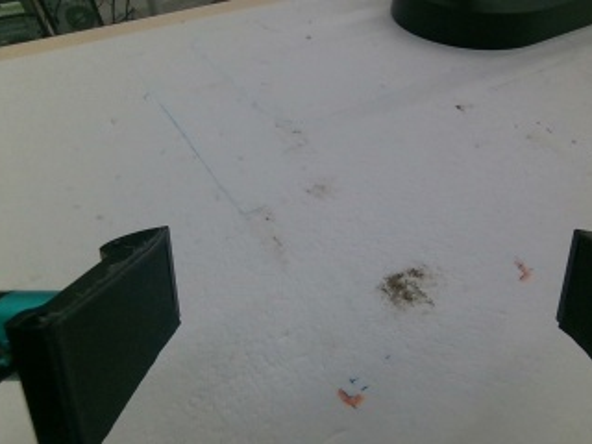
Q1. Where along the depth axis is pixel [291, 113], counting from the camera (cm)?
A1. 27.0 cm

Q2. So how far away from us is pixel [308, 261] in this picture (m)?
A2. 0.185 m

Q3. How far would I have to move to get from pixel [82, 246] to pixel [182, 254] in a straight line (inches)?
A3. 1.9 in

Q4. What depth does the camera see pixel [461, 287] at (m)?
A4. 0.171 m

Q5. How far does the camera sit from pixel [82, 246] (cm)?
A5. 19.8 cm

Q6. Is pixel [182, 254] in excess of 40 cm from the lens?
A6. no

